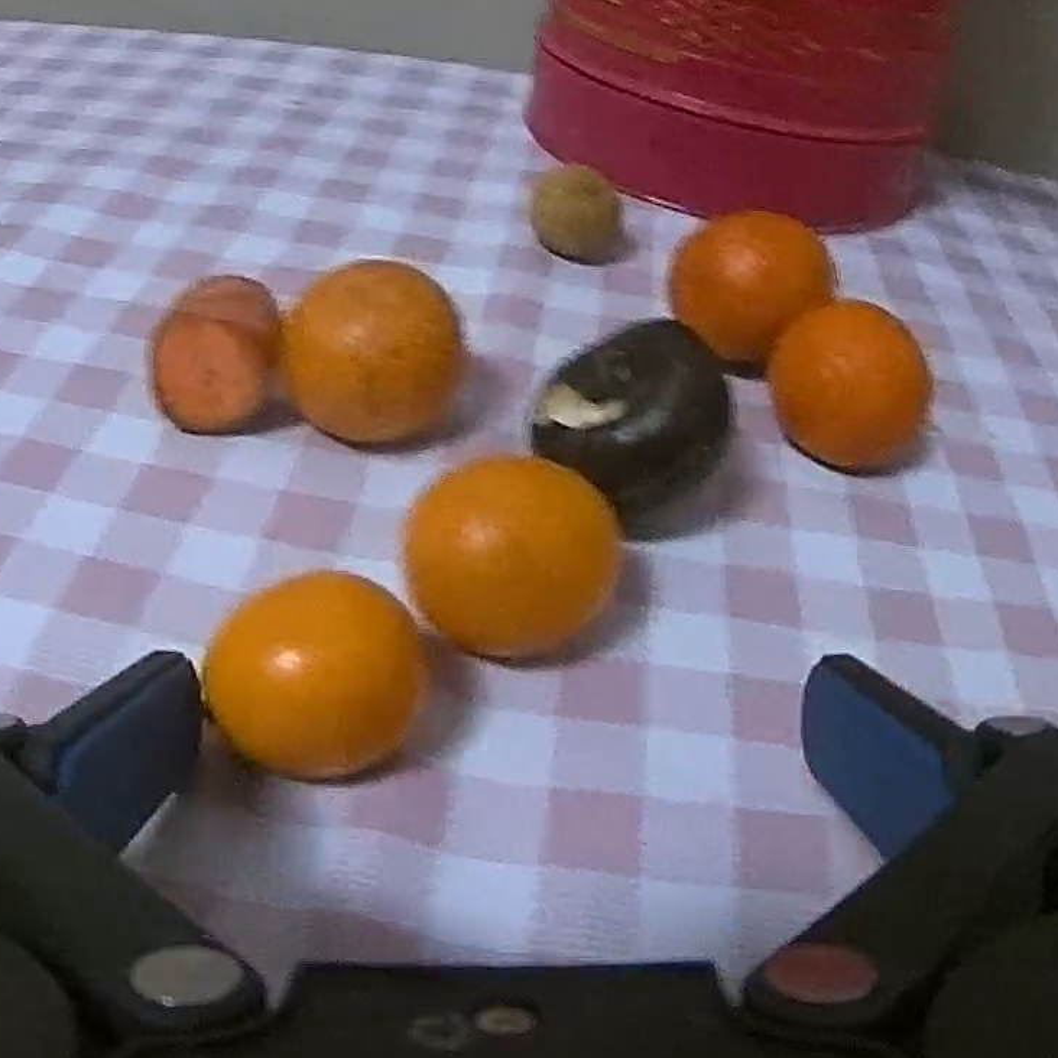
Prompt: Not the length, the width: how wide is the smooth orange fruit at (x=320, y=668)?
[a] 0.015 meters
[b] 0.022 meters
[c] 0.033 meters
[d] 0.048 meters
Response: [c] 0.033 meters

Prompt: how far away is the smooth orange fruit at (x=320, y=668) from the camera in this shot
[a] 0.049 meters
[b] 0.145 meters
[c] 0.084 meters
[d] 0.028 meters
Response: [b] 0.145 meters

